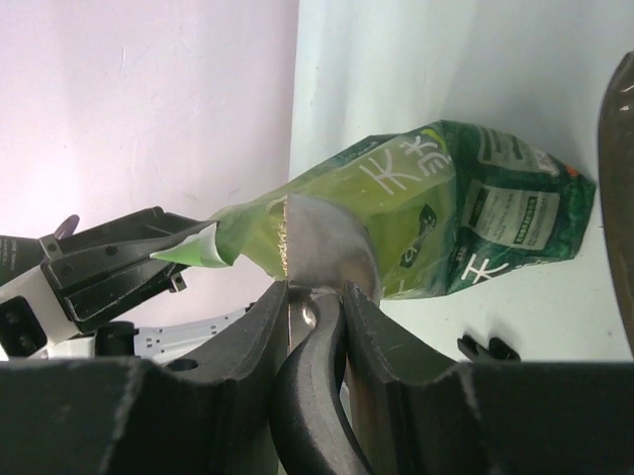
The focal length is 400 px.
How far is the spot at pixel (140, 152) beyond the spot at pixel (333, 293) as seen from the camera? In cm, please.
about 68 cm
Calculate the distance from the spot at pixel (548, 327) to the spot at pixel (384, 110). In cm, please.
about 35 cm
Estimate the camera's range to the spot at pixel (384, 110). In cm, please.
about 55 cm
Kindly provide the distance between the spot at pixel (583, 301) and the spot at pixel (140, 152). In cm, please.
about 81 cm
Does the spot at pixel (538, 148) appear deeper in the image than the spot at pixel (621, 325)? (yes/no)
yes
